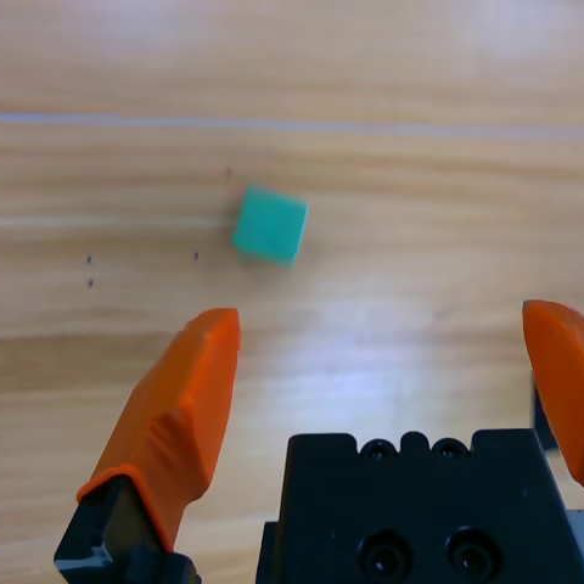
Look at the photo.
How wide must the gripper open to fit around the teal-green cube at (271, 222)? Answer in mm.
Approx. 40 millimetres
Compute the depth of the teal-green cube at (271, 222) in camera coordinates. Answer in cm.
Approx. 30.0 centimetres
